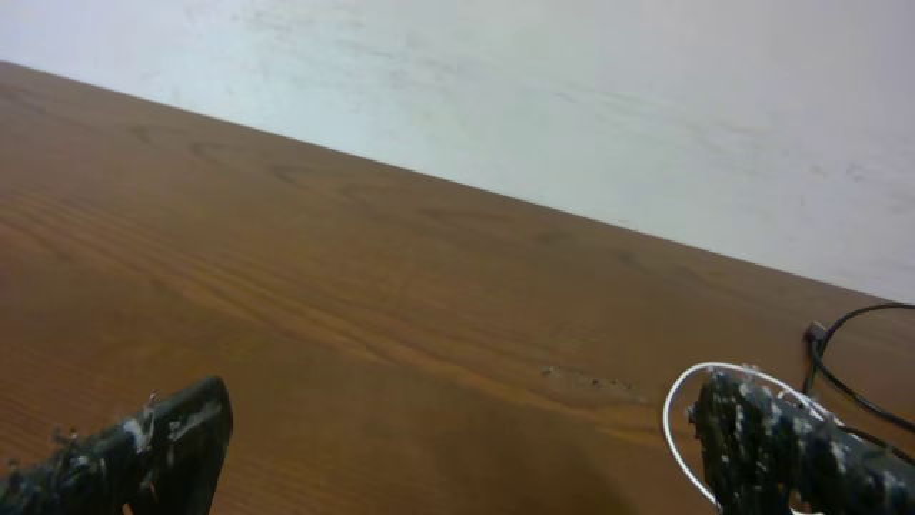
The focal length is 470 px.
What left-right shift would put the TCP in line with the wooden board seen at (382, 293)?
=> Should be 6.2 cm to the left.
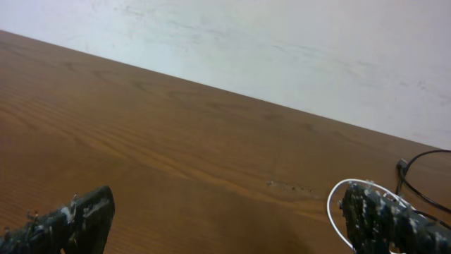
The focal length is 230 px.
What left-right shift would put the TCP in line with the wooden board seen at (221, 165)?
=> Should be 0.5 cm to the left.
